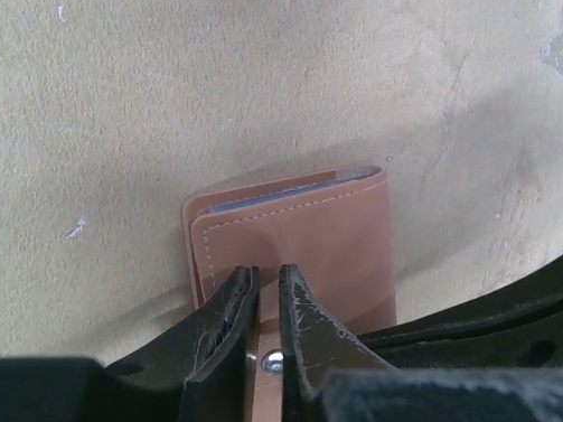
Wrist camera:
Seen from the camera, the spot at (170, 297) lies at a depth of 16 cm.
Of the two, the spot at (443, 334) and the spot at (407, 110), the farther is the spot at (407, 110).
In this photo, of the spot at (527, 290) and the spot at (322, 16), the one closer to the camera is the spot at (527, 290).
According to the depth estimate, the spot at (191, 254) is 15 cm from the camera.
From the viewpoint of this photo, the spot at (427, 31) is 19 cm away.
